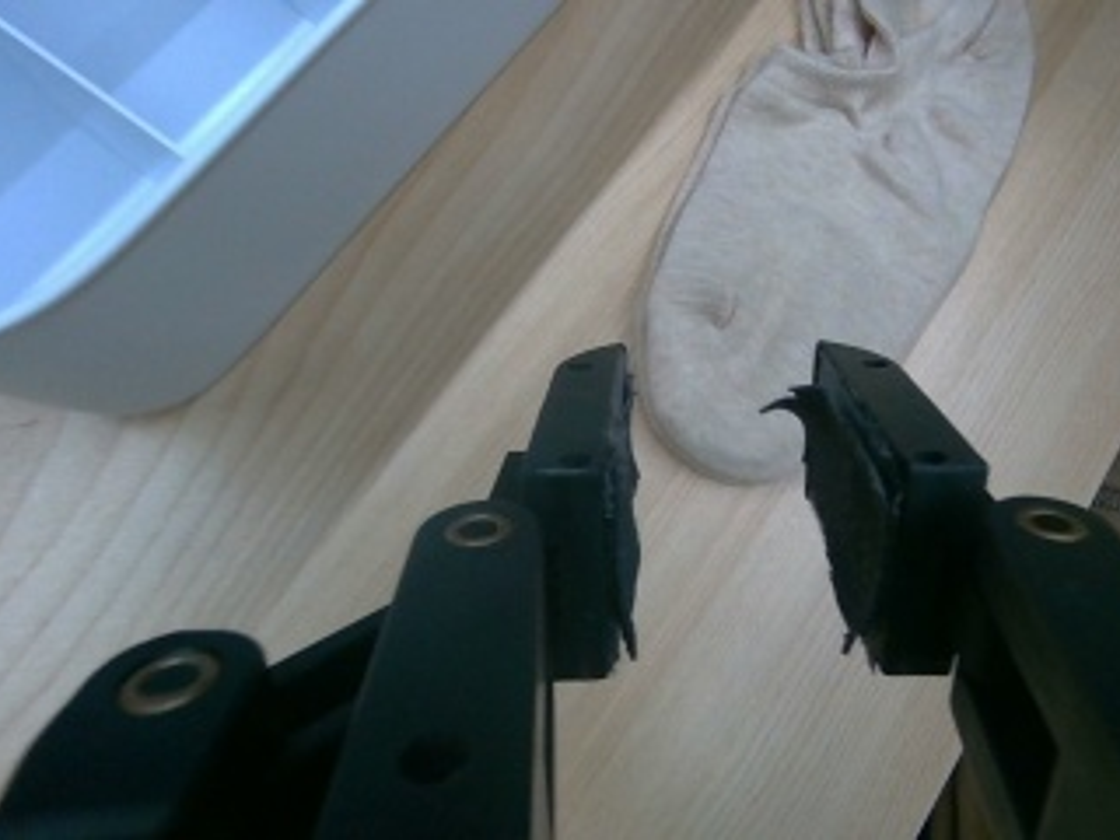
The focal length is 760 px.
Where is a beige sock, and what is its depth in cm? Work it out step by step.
Pixel: (824, 218)
Endpoints: (699, 161), (954, 277)
Size in the image = sqrt((954 - 699)^2 + (277 - 161)^2) = 280 px
Real size ≈ 8.7 cm
Depth = focal length * real size / size in the image = 760 * 8.7 / 280 = 23.6 cm
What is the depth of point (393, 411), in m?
0.198
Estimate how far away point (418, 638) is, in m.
0.060
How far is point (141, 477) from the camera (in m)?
0.184
